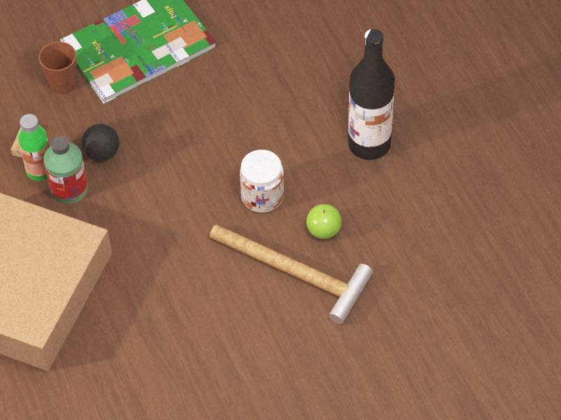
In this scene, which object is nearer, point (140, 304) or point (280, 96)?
point (140, 304)

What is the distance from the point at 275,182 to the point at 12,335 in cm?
51.6

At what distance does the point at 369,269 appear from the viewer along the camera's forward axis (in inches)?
117.34

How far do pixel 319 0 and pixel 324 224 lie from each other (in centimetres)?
53.5

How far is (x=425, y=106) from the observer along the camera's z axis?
3.19 m

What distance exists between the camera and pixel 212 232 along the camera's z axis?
3.03 m

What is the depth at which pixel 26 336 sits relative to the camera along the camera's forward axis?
2.86 meters

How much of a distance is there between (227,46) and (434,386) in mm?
790

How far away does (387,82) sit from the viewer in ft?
9.76

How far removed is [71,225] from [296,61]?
0.56 metres

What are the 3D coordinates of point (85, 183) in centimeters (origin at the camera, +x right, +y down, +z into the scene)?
(-33.9, -4.6, 308.1)

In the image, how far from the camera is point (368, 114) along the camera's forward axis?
3019mm

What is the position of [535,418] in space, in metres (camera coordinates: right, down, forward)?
(0.409, 0.336, 2.850)

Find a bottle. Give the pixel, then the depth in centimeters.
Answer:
[33, 147], 303.5 centimeters

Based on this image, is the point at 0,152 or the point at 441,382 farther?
the point at 0,152

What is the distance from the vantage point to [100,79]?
10.569 feet

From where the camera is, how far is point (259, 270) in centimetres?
301.1
